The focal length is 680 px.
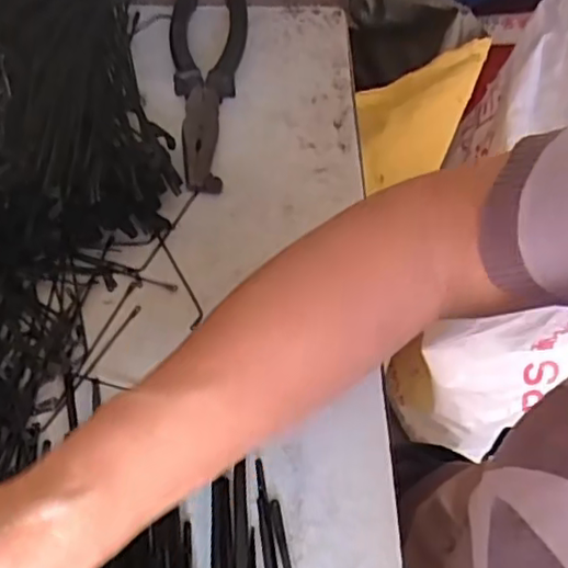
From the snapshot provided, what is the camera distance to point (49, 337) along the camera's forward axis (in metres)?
0.342

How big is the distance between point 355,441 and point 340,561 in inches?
2.06

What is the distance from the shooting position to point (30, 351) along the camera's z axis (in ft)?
1.096

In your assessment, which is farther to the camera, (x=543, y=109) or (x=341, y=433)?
(x=543, y=109)

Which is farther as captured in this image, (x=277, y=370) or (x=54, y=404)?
(x=54, y=404)

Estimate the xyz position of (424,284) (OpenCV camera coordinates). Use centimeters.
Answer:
(5.9, 0.0, 29.4)

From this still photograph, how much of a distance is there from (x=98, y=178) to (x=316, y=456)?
0.187 metres

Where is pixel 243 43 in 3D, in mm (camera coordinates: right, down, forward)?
(-28, -166, 465)

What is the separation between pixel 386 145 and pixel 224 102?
21.0 centimetres

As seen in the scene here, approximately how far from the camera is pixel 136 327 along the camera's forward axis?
0.358m

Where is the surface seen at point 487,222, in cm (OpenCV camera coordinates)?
(7.8, -2.4, 27.2)

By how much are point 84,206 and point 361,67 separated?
52.7cm

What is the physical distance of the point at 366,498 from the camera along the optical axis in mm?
315

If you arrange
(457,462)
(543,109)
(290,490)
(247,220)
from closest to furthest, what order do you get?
1. (290,490)
2. (247,220)
3. (457,462)
4. (543,109)

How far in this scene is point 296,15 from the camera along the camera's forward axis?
1.653 feet

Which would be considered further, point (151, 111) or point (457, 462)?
point (457, 462)

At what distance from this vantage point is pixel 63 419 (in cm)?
32.2

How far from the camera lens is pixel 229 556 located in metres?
0.296

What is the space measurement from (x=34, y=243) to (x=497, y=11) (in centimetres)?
76.9

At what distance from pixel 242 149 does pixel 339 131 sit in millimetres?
64

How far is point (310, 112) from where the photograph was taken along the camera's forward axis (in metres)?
0.447

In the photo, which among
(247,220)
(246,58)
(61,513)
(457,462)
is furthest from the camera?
(457,462)

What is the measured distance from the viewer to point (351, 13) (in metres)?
0.761
